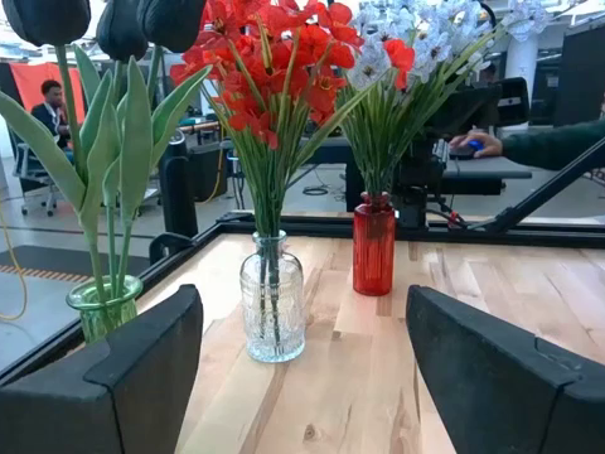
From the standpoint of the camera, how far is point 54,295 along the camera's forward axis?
247.1 cm

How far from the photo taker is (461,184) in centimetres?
103.4

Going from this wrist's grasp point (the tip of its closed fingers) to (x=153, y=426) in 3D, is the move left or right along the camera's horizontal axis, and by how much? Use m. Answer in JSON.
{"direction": "left", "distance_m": 0.028}

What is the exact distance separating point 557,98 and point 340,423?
5.48 metres

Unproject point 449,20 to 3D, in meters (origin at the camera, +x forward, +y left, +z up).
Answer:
(0.379, -0.131, 0.186)

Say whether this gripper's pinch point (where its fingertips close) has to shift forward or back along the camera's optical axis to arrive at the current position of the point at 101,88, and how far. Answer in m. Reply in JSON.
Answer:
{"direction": "forward", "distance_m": 0.108}

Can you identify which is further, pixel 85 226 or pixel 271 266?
pixel 271 266

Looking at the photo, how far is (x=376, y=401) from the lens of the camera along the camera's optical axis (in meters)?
0.36

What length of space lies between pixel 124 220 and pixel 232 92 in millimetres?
120

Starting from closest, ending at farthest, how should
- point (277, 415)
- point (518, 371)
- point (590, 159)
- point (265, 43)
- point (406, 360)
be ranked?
point (518, 371), point (265, 43), point (277, 415), point (406, 360), point (590, 159)

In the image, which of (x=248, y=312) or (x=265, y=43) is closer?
(x=265, y=43)

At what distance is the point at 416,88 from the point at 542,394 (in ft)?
1.26

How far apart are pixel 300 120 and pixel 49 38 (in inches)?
6.88

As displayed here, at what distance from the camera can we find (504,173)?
3.352ft

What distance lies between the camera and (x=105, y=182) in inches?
8.92

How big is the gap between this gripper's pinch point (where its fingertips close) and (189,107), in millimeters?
200

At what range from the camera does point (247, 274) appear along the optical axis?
1.205ft

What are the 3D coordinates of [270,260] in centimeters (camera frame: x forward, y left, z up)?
(35.2, 2.8, -2.9)

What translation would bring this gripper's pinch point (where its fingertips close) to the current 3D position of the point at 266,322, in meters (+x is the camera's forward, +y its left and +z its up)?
(0.242, 0.033, -0.062)

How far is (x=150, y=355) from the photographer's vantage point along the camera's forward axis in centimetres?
7.0

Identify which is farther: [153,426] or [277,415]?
[277,415]

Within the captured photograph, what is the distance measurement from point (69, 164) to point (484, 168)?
104.5cm

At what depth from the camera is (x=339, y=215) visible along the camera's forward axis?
0.86 metres

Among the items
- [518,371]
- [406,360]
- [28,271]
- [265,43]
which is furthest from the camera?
[28,271]

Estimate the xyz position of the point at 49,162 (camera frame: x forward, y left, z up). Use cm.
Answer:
(20.1, 13.1, 3.4)

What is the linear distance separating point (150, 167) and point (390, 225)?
0.989ft

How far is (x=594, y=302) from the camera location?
0.52 meters
